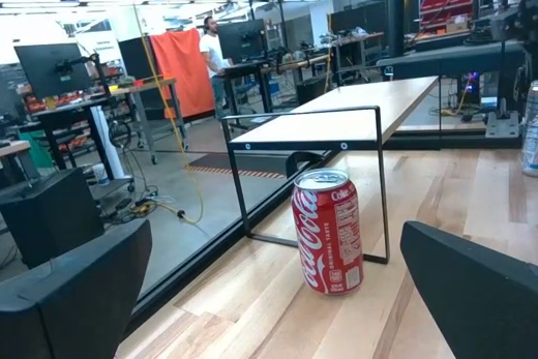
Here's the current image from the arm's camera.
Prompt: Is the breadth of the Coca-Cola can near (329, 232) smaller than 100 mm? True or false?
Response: True

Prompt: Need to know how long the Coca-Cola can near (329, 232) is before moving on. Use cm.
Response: Around 13.0 cm

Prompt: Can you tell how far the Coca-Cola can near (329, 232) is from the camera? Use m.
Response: Around 0.316 m

